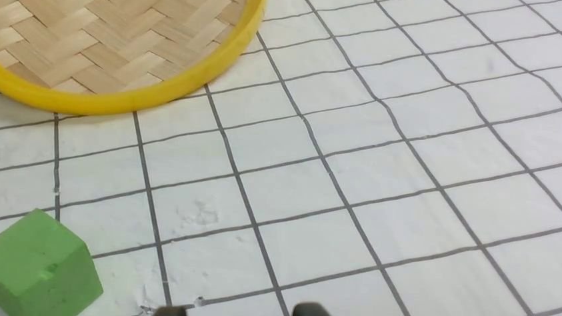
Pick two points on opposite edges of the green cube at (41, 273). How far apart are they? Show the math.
Physical size: about 4.4 cm
Edges: (4, 230), (76, 314)
Size in the image = sqrt((76 - 4)^2 + (314 - 230)^2) = 111 px
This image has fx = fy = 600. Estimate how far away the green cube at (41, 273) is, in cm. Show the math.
Depth = focal length * physical size / size in the image = 600 * 4.4 / 111 = 23.8 cm
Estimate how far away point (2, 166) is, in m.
0.332
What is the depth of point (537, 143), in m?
0.313
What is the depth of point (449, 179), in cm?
29.9
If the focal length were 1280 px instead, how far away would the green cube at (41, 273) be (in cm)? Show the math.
Depth = focal length * physical size / size in the image = 1280 * 4.4 / 111 = 50.7 cm
